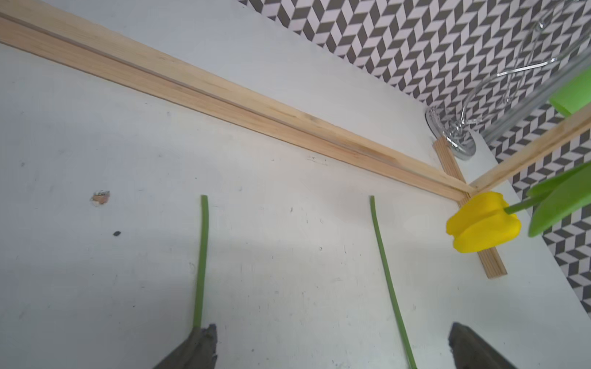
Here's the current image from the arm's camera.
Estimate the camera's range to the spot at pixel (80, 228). 185 mm.
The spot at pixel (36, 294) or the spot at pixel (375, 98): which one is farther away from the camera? The spot at pixel (375, 98).
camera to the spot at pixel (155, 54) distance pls 233 mm.
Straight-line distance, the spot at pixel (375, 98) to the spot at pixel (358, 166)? 220 mm.
